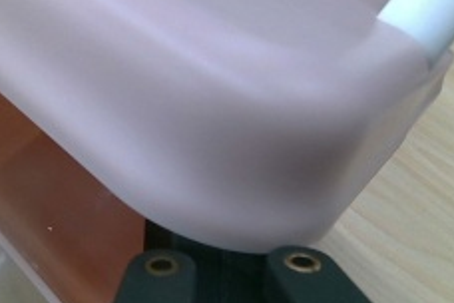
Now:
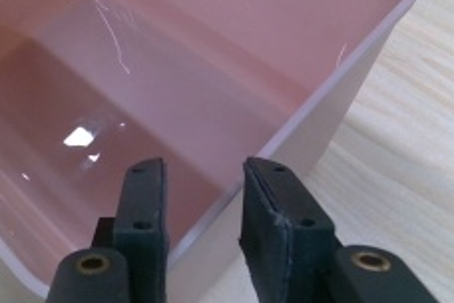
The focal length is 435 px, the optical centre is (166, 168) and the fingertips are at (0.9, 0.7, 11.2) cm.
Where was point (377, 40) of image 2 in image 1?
[368, 175]
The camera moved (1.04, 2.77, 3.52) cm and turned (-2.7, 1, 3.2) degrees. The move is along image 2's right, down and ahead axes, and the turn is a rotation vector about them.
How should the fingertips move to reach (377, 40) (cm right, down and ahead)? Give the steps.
Match in image 1: (368, 175)
Lens distortion: small
With the camera's turn undone = (368, 175) rotated by (2.7, -1, -3.2) degrees = (359, 144)
Parallax in y = 144 - 40 = 104 px
Pixels from centre = 144 - 168 = -24 px
Depth = (focal length * move down - pixels from centre * move ahead) / parallax = (435 * 2.77 - (-24) * 3.52) / 104 = (1204.95 - (-84.48)) / 104 = 1289.43 / 104 = 12.4 cm
Right of the camera = (x - centre x) * depth / focal length = (377 - 166) * 12.4 / 435 = 6.0 cm
Down from the camera = (y - centre y) * depth / focal length = (40 - 168) * 12.4 / 435 = -3.6 cm
Offset = (right, down, depth) - fingertips = (6.0, -3.6, 12.4) - (0.9, 0.7, 11.2) = (5.1, -4.3, 1.2) cm
Would the fingertips close on that exact spot? no
